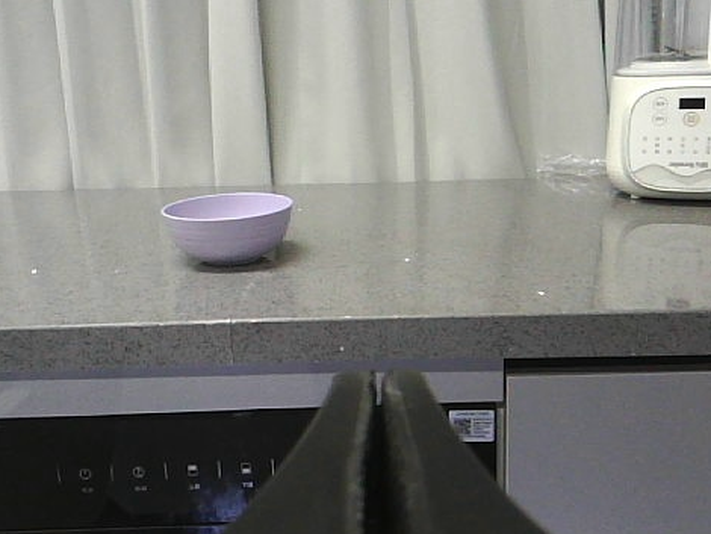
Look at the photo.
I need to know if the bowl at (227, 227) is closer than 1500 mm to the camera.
yes
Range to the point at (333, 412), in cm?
10.6 cm
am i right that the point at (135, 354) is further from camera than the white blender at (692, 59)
no
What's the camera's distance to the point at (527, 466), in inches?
25.8 in
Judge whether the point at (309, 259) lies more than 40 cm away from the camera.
yes
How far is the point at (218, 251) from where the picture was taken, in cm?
74.3 cm
